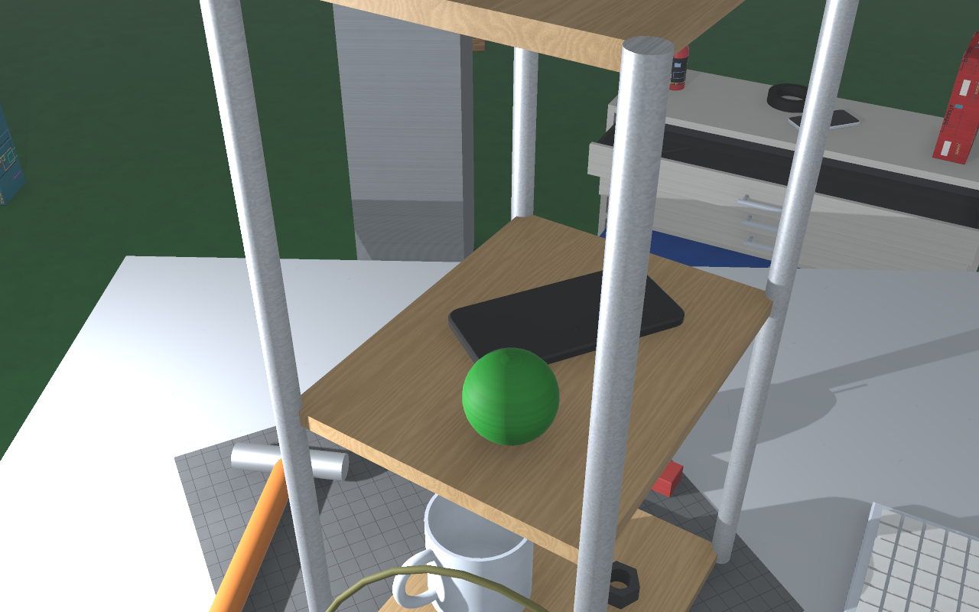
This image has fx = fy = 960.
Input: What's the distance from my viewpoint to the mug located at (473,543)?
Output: 84.9 centimeters
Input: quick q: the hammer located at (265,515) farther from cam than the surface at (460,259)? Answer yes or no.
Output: no
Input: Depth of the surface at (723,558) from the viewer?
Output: 84.8 centimeters
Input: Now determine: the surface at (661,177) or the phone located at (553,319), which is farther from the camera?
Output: the surface at (661,177)
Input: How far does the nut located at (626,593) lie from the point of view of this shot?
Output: 79.2 centimeters
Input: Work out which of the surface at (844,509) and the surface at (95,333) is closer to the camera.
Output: the surface at (844,509)
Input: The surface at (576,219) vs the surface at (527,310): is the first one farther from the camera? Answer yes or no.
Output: yes
